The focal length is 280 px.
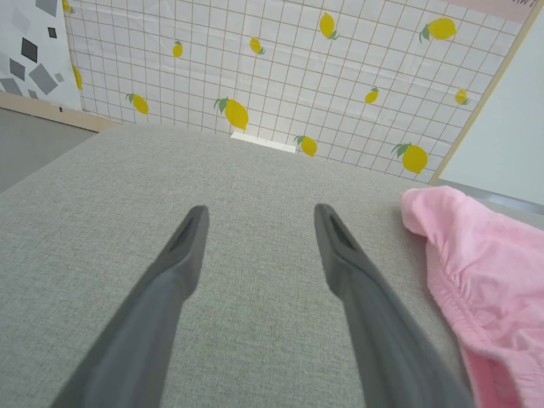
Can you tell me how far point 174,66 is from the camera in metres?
0.83

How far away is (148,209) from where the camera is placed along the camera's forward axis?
0.851ft

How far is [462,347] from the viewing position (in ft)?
0.68

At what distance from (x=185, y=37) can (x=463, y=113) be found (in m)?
0.83

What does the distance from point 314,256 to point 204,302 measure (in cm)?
10.5

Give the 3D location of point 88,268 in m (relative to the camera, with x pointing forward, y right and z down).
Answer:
(0.199, -0.139, 0.049)

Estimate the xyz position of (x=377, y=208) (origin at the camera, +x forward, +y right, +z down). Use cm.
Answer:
(33.7, 12.1, 0.5)

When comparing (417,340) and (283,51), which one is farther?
(283,51)

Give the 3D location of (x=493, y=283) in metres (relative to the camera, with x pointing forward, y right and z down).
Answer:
(0.227, 0.172, 0.062)

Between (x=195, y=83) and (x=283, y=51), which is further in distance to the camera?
(x=195, y=83)

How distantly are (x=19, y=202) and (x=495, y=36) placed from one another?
3.336 feet

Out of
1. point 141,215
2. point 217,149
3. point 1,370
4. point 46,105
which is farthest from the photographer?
point 46,105

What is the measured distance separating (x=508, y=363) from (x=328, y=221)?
18.2 cm

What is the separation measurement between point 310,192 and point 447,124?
723 millimetres

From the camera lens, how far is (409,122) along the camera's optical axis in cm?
85.1

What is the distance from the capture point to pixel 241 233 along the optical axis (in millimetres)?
256

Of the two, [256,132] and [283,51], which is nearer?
[283,51]

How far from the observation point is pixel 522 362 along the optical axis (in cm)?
18.8

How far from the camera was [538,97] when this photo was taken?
92.3 centimetres

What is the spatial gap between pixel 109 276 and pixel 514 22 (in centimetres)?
99.7

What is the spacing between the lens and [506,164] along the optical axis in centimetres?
107.1

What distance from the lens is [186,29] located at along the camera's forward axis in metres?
0.76

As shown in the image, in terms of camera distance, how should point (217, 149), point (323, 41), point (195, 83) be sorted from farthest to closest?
point (195, 83) > point (323, 41) > point (217, 149)
